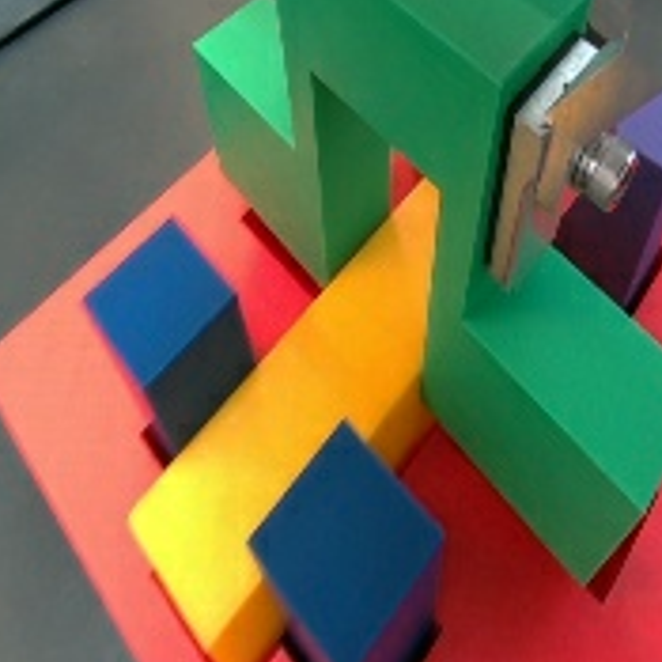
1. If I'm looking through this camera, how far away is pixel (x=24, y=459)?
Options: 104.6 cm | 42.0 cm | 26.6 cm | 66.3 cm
26.6 cm
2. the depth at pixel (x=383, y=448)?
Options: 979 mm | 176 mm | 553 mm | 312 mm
176 mm
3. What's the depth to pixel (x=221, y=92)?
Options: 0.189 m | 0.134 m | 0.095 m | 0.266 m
0.189 m
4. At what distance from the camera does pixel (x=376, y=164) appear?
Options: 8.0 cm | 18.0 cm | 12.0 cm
18.0 cm
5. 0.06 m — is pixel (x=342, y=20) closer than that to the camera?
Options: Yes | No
No
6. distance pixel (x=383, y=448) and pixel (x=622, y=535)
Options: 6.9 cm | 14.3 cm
6.9 cm
